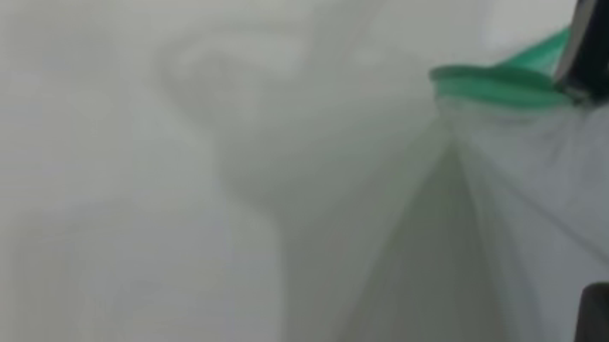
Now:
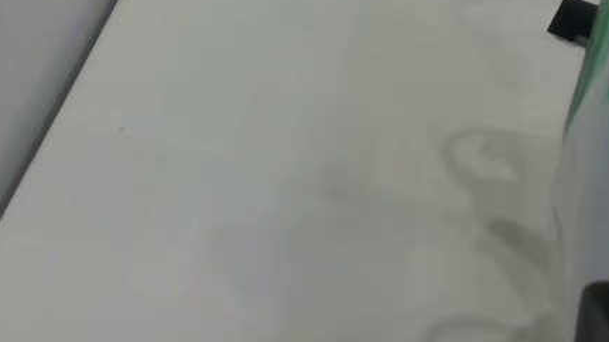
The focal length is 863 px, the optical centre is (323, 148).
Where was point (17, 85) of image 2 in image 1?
out of view
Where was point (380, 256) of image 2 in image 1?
[94, 66]
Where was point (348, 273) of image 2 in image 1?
[49, 92]
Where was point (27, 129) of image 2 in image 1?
out of view
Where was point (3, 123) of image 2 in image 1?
out of view
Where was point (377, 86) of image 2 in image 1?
out of view
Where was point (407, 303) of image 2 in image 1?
[131, 123]
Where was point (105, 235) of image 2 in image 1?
out of view
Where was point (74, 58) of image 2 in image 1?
out of view
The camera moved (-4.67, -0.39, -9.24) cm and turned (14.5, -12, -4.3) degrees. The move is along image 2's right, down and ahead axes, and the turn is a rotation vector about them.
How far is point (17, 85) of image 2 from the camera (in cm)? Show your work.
In image 1: out of view, so can't triangulate
Estimated depth: about 48.5 cm
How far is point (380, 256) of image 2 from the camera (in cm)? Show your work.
In image 1: (94, 66)
Lens distortion: small
Without the rotation = (94, 66) rotated by (-14.5, 12, 4.3) degrees = (278, 276)
Disparity in x = 278 - 380 = -102 px
Pixels from centre = 278 - 323 = -45 px
Depth = (focal length * move right - pixels from centre * move ahead) / disparity = (863 * (-4.67) - (-45) * (-9.24)) / (-102) = (-4030.21 - 415.8) / (-102) = -4446.01 / (-102) = 43.6 cm
